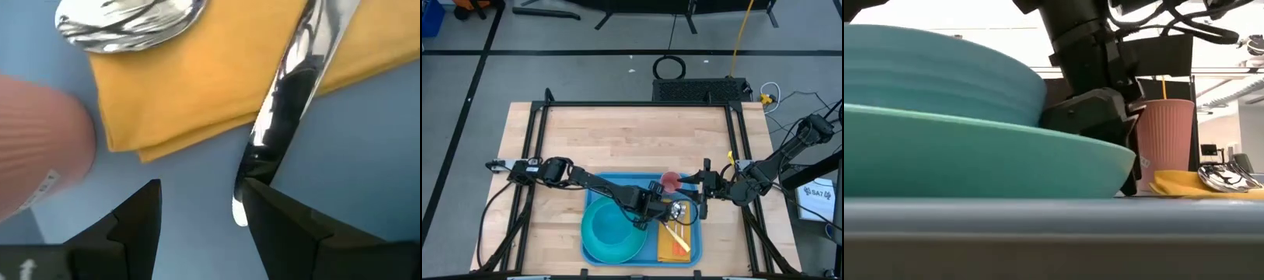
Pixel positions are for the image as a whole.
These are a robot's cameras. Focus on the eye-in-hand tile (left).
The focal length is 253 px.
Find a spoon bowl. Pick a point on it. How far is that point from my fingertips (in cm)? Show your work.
Where the fingertips would meet: at (200, 186), depth ~ 11.0 cm
Spoon bowl: at (129, 19), depth ~ 9.8 cm
Ahead = object depth - fingertip depth = 9.8 - 11.0 = -1.2 cm
Right of the fingertips ~ -2.9 cm
Down from the fingertips ~ -6.7 cm
Total distance = sqrt(ahead**2 + right**2 + down**2) = sqrt((-1.2)**2 + (-2.9)**2 + (-6.7)**2) = 7.4 cm
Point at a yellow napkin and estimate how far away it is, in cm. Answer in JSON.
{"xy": [183, 86], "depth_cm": 10.2}
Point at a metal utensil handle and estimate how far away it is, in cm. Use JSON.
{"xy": [292, 102], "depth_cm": 9.3}
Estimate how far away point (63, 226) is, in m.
0.15
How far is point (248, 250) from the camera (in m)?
0.11
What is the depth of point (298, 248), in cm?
6.6
